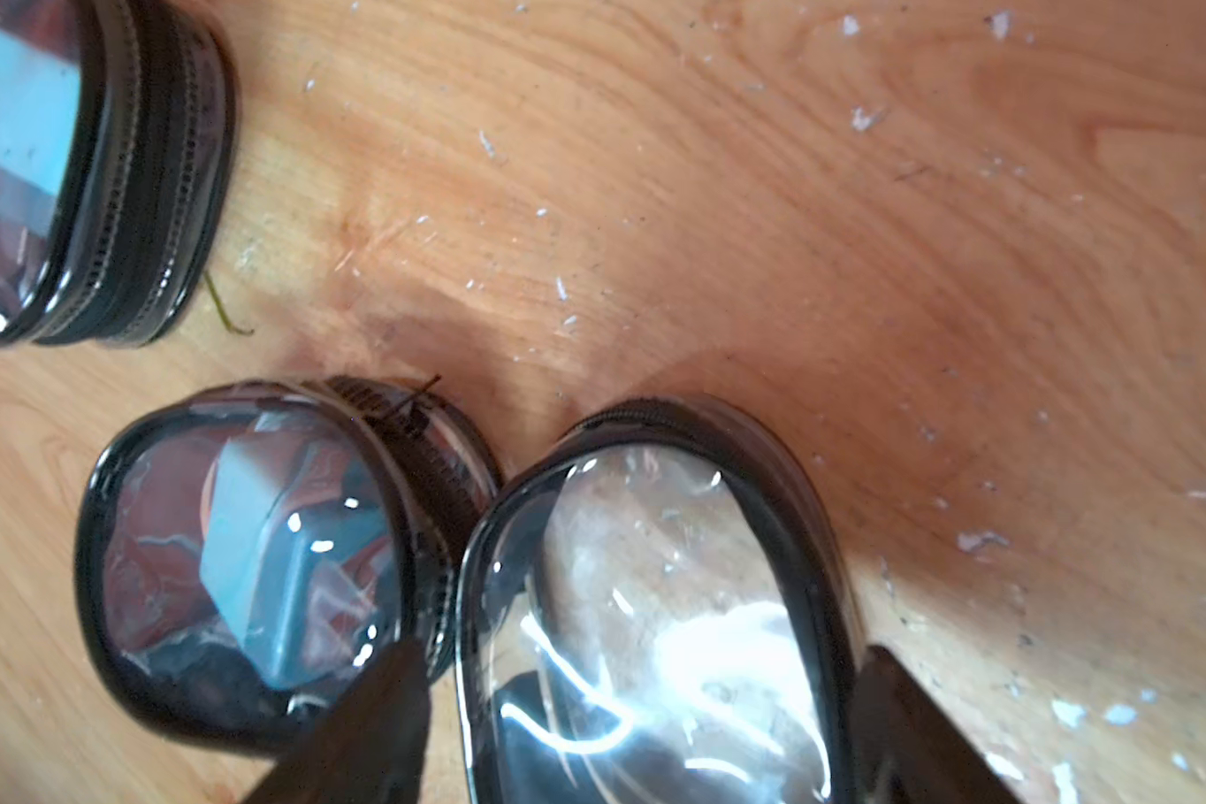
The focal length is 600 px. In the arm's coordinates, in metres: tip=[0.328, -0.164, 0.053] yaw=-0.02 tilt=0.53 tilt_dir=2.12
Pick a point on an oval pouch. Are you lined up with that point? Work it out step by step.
Oval pouch: pixel (76, 130)
Spot straight below the gripper: (695, 576)
Error right in the picture ~ -0.147 m
Error up in the picture ~ 0.097 m
Picture right, in the arm's axes = (cos(yaw), sin(yaw)) = (cos(-0.02), sin(-0.02)) = (1.000, -0.020)
Picture up, in the arm's axes = (-sin(yaw), cos(yaw)) = (0.020, 1.000)
Move = error right * picture right + error up * picture up = -0.147 * (1.000, -0.020) + 0.097 * (0.020, 1.000) = (-0.145, 0.100) m
Goal = tip + move = (0.328, -0.164) + (-0.145, 0.100) = (0.183, -0.064) m
Length of the move = sqrt((-0.145)**2 + 0.100**2) = 0.176 m
Lined up (within 0.02 m)? 0.176 >= 0.02, so no
